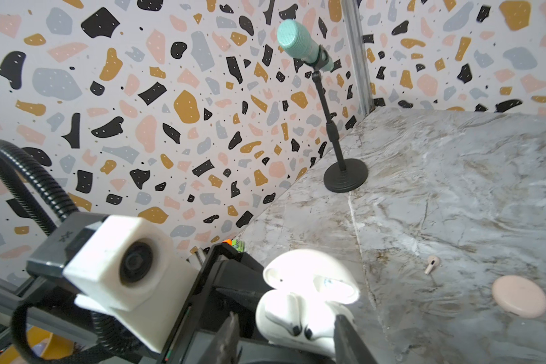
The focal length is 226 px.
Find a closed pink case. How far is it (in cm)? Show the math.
Location: (519, 295)
Edge pixels: (513, 313), (526, 278)
Span in pixels = √((526 - 513)² + (313 - 278)²) = 37 px
Physical span ≈ 4.7 cm
Depth = focal length × physical span / span in pixels = 226 × 4.7 / 37 = 28.7 cm
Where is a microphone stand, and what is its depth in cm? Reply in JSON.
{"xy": [346, 174], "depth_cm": 58.2}
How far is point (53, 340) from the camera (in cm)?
50.8
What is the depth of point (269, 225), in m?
0.590
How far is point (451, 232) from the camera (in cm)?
38.7
